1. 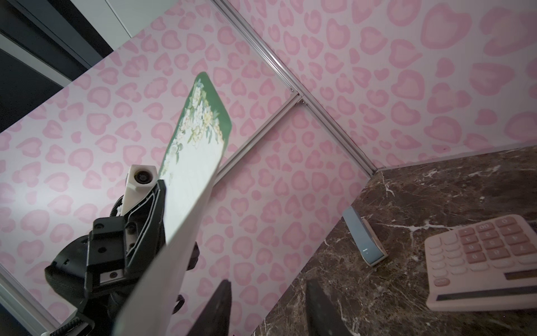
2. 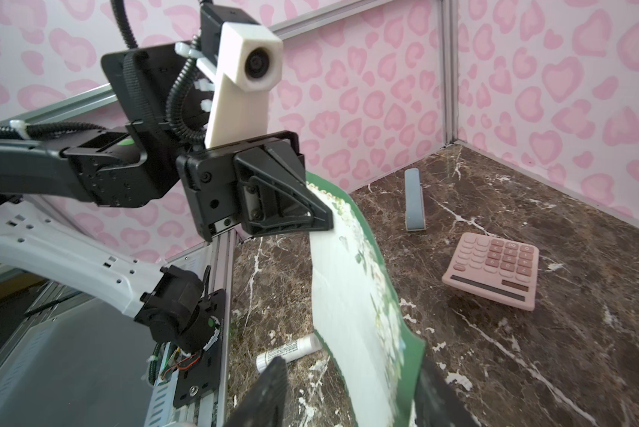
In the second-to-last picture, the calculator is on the right.
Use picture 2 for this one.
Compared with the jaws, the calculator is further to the right in the image.
